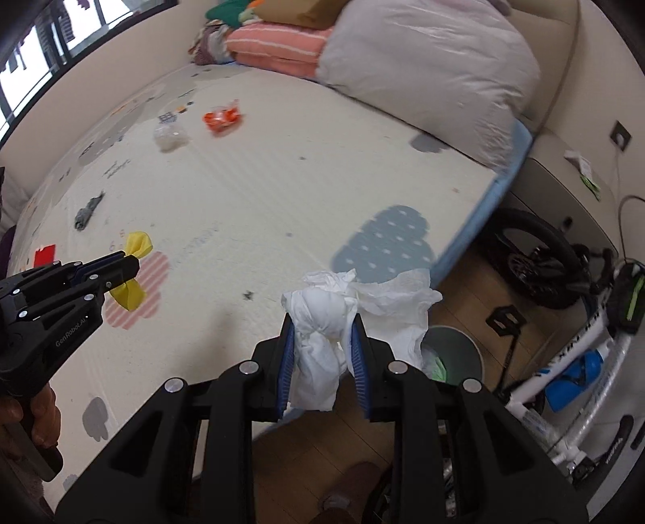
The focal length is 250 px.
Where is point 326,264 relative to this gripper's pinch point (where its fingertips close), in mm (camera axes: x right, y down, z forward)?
(4, -30, 182)

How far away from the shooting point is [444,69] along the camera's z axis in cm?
30.3

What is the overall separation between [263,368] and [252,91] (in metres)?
0.757

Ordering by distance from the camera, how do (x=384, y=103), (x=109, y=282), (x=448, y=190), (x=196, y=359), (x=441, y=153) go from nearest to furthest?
(x=109, y=282), (x=196, y=359), (x=448, y=190), (x=441, y=153), (x=384, y=103)

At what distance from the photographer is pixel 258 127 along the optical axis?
0.481 meters

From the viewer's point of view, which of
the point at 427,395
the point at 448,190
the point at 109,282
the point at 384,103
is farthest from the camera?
the point at 384,103

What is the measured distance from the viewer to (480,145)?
0.360m

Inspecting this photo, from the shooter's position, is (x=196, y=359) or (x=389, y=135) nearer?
(x=196, y=359)

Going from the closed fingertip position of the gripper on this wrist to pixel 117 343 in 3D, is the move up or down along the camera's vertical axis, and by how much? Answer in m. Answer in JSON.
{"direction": "down", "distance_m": 0.094}

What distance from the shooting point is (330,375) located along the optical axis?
10.7 cm

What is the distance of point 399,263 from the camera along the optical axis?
0.998 ft

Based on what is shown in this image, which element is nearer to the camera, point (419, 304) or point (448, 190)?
point (419, 304)

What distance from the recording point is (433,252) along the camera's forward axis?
1.008 ft

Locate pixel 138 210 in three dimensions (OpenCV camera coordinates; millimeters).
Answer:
(-371, -99, 394)

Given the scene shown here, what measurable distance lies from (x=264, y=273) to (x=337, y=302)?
8.48 inches

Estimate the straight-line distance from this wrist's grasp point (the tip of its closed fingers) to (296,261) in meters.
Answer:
0.192

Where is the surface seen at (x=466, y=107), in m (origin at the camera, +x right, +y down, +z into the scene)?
(0.257, -0.271, 0.323)

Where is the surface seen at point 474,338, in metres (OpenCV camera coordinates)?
(0.516, 0.268, 0.696)

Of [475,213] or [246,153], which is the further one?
[246,153]

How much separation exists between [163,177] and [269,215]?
0.969ft

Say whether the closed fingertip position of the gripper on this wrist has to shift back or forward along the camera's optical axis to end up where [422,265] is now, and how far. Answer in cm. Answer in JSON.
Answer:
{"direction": "forward", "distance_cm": 17.0}

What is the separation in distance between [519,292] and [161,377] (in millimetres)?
1113

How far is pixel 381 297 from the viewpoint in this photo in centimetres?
12.2

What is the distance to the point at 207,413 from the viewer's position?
0.062 metres

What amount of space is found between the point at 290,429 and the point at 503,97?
0.967 m

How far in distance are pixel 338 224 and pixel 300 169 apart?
0.134m

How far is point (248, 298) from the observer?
29.6cm
